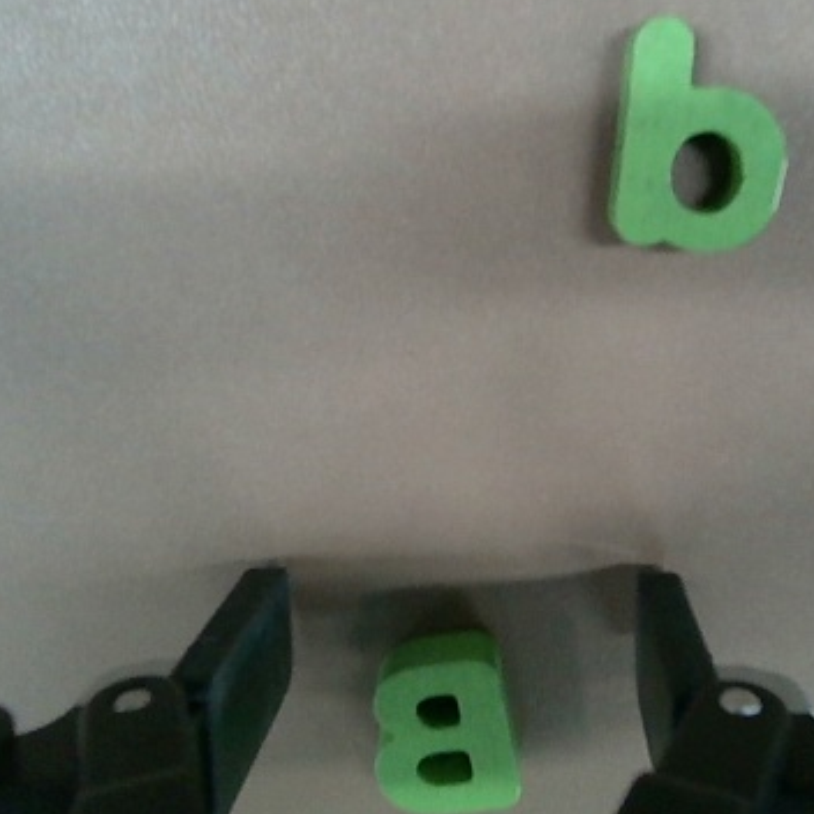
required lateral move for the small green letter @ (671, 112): right
